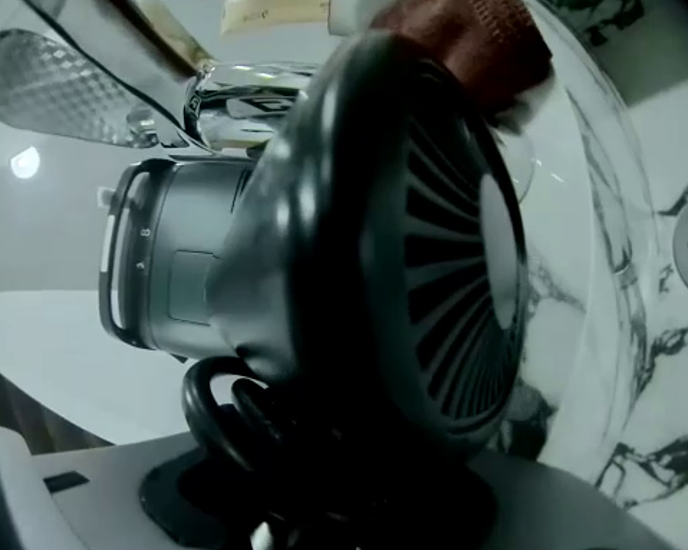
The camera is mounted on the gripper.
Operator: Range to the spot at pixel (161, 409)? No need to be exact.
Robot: 0.37 meters.
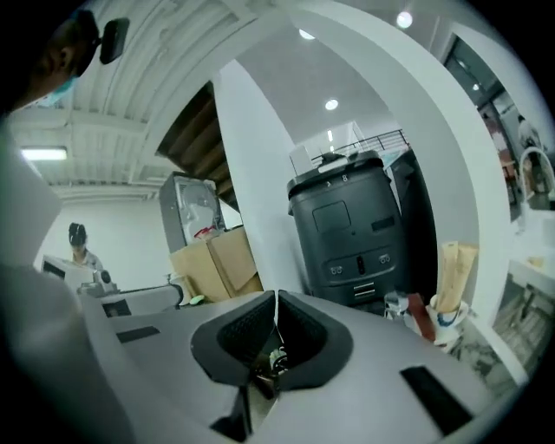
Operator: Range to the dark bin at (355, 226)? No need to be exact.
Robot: 0.53 meters.
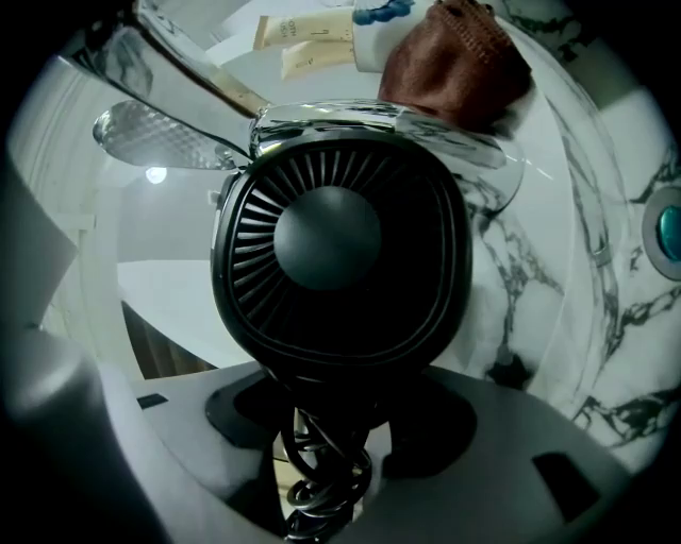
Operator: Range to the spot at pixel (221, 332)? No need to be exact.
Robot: 0.55 meters.
